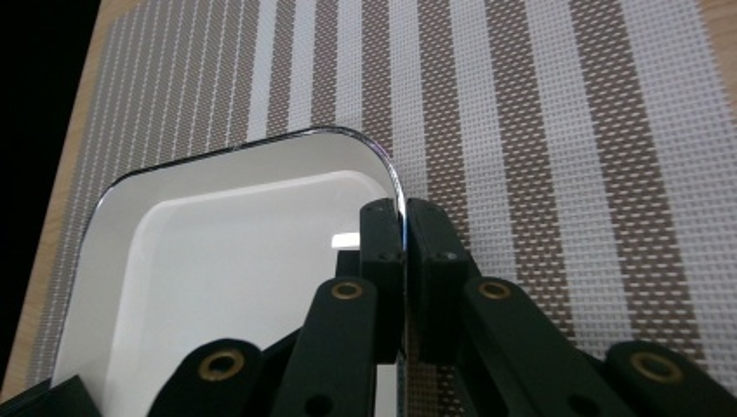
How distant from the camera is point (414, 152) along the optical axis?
4.69 inches

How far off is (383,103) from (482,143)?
3.9 cm

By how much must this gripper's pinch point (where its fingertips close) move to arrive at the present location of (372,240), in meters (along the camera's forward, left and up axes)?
(-0.037, 0.008, 0.000)

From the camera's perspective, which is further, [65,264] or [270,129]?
[65,264]

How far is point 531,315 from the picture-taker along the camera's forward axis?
0.192ft

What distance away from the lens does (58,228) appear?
8.88 inches

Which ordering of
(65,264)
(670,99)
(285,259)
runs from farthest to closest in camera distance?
(65,264)
(285,259)
(670,99)

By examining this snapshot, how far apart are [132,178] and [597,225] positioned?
170mm

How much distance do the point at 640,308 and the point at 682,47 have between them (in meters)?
0.06

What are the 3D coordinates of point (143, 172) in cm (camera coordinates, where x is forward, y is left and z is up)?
(15.5, 9.3, 1.5)

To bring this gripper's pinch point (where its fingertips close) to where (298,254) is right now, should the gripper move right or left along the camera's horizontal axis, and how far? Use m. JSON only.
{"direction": "left", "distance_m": 0.031}

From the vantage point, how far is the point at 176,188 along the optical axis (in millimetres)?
162

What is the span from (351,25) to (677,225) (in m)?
0.12

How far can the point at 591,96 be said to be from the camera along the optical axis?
9.8cm

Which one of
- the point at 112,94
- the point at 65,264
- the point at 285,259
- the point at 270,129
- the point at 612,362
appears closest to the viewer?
the point at 612,362

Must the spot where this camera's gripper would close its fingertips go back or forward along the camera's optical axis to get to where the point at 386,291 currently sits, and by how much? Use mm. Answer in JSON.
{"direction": "back", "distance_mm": 42}

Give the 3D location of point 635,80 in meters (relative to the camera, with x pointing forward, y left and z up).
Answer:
(0.094, -0.067, 0.032)

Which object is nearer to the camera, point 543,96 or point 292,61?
point 543,96

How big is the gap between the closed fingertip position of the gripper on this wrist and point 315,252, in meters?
0.03

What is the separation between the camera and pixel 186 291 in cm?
15.0

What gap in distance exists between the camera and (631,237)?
0.09 metres

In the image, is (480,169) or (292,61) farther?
(292,61)

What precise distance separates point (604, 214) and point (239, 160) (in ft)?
0.36

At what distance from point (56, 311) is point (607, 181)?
260 millimetres

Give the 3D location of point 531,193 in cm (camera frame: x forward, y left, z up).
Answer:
(9.9, -4.3, 0.4)

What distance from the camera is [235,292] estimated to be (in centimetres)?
13.2

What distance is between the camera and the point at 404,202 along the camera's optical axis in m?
0.09
